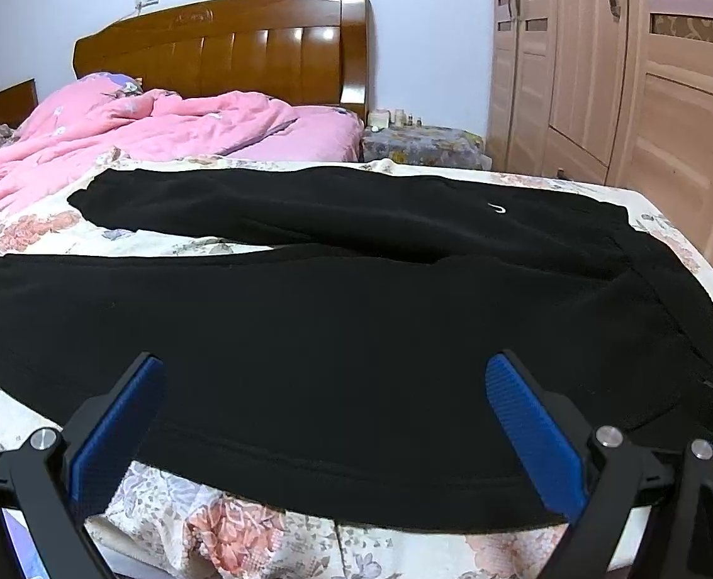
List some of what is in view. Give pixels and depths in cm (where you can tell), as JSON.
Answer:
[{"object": "floral sheet", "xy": [266, 533], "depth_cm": 18.4}, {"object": "wooden headboard", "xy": [229, 47], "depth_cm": 155.3}, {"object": "pink quilt", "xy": [127, 136]}]

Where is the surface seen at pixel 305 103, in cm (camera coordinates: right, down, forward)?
(-22.9, -85.9, 164.6)

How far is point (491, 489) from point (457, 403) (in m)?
0.066

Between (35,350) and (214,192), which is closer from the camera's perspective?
(35,350)

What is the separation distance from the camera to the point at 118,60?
5.239ft

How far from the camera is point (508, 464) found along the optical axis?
0.207 meters

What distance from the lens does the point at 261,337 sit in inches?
11.54

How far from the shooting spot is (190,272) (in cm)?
36.0

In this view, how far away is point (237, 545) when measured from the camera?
17.7 centimetres

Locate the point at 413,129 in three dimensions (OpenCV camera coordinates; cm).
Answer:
(28.3, -76.5, 175.3)

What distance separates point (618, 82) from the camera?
23.63 inches

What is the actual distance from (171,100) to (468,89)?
1411mm

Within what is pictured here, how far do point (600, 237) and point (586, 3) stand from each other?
0.736 metres

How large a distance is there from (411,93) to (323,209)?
1.654 meters

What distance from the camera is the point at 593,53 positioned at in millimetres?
676

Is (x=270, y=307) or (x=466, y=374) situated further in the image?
(x=270, y=307)

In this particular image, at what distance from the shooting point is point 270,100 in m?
1.452

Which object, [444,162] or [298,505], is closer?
[298,505]
